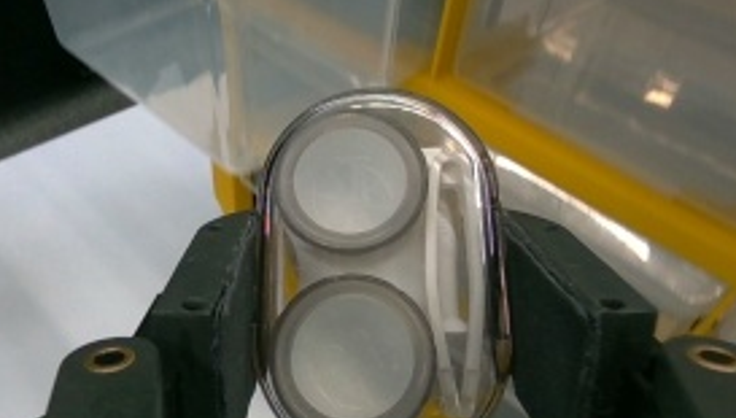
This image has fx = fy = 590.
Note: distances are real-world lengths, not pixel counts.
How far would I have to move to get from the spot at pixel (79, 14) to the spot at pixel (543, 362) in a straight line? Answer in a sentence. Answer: The vector from the spot at pixel (79, 14) to the spot at pixel (543, 362) has a length of 7.6 inches.
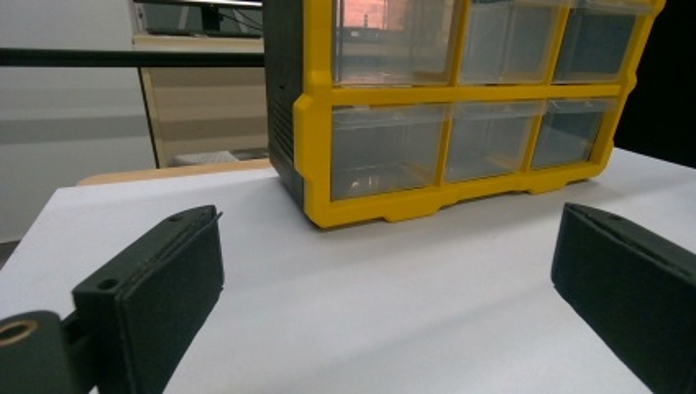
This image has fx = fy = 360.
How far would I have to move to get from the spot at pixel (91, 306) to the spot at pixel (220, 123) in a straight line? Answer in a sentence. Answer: The vector from the spot at pixel (91, 306) to the spot at pixel (220, 123) has a length of 58.2 inches.
